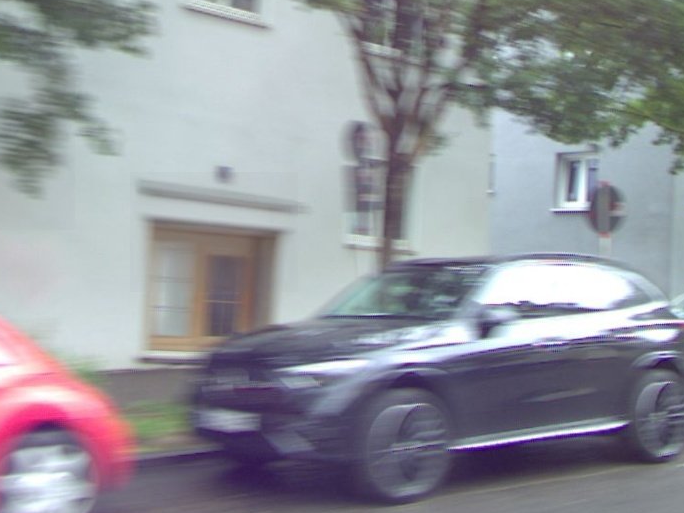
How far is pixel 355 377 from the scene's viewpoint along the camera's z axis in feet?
21.1

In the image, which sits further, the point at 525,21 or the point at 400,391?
the point at 525,21

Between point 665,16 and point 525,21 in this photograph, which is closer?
point 665,16

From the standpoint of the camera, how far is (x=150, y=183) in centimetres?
1293

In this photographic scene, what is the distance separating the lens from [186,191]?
13705 millimetres

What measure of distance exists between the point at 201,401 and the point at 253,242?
24.9 feet

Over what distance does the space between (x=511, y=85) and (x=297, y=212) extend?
11.9 ft

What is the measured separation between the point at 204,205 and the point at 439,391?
770 centimetres

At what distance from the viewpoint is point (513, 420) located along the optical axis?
7.54 meters

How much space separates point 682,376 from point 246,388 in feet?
13.3

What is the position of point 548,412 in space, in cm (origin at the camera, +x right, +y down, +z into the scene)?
(151, 113, 785)

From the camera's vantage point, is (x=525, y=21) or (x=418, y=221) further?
(x=418, y=221)

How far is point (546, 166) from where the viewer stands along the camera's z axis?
22714 mm

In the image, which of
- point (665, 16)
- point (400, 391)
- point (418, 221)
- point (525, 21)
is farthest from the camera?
point (418, 221)

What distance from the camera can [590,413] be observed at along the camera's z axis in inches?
319

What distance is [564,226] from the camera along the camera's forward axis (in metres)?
22.4

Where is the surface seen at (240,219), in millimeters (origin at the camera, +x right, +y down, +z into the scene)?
(-1510, -521, 14460)

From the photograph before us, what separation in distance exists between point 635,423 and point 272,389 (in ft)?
11.2

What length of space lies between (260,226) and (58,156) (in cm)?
342

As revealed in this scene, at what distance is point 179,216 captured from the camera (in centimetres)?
1376

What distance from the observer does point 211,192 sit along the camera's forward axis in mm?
13783

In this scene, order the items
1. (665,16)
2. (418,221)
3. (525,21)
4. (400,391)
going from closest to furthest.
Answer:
(400,391) → (665,16) → (525,21) → (418,221)

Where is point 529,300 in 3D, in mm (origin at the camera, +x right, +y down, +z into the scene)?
(1459, 333, 8309)
